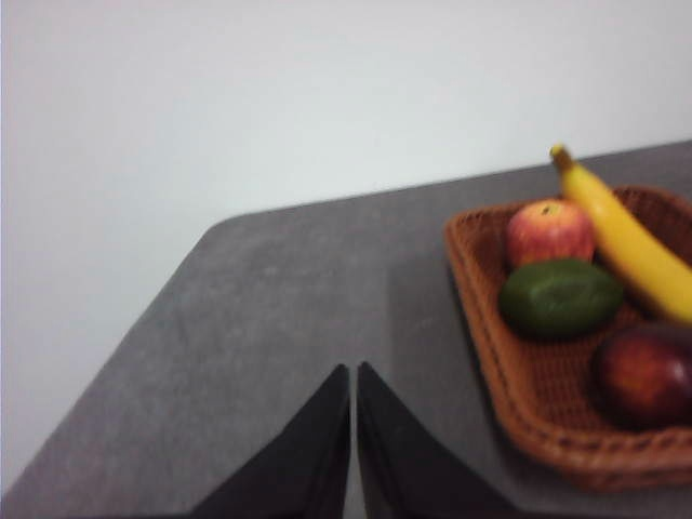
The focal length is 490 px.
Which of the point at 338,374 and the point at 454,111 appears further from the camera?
the point at 454,111

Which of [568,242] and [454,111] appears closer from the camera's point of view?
[568,242]

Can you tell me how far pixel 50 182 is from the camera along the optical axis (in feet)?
2.440

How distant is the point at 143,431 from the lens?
368 millimetres

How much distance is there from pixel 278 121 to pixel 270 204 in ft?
0.415

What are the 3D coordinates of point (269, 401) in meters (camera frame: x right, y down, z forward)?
(-0.064, 0.107, 0.370)

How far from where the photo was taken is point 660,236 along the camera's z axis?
1.352 ft

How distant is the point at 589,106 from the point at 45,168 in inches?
31.23

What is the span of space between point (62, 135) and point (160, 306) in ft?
1.166

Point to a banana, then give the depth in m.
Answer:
[627,244], 0.372 m

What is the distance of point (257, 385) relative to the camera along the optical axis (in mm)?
390

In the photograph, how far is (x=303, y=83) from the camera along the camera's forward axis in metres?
0.681

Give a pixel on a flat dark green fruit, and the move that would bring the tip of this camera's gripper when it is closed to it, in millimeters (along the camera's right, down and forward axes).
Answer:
(559, 300), offset (137, -3, 208)

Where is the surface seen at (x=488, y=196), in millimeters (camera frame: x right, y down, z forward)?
(177, -85, 650)

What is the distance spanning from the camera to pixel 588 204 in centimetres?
39.8

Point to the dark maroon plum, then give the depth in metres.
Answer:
(643, 374), 0.254 metres

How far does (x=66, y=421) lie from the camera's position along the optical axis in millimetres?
395

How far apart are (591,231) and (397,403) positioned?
1.105ft

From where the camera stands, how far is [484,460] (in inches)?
11.39

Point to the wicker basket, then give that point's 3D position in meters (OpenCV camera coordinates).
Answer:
(508, 390), at (0.078, 0.067, 0.250)

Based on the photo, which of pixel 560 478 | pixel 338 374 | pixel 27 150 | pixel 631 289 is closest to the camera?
pixel 338 374

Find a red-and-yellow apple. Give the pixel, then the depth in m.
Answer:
(550,231), 0.376 m
